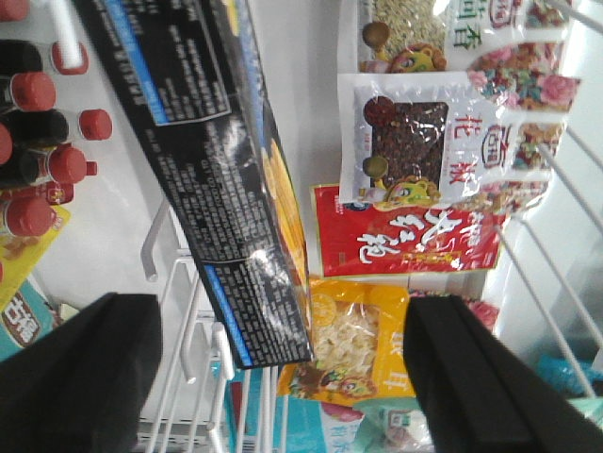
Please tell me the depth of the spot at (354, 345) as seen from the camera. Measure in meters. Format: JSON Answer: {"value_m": 0.647}
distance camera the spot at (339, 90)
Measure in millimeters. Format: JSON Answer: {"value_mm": 407}
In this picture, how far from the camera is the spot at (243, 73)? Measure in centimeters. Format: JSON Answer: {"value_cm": 15.9}
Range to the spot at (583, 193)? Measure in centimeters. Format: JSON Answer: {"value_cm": 55.2}
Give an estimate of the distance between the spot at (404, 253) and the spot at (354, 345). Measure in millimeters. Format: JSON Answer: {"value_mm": 167}
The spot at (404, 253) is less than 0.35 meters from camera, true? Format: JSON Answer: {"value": false}
